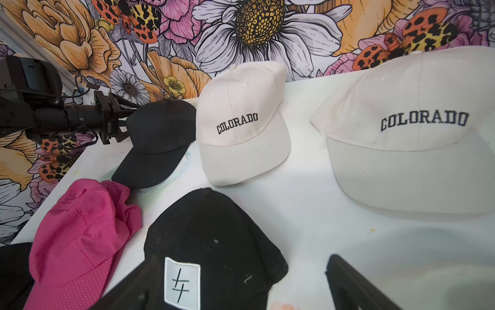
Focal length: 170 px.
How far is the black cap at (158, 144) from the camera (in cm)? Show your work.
True size ≈ 13.1 cm
Edge pixels: (130, 137), (185, 151)
Size in the image = sqrt((185 - 130)^2 + (151 - 137)^2) = 57 px
Depth = focal length * true size / size in the image = 170 * 13.1 / 57 = 39.1 cm
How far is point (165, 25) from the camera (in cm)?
37.1
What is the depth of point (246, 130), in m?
0.322
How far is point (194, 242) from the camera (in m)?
0.194
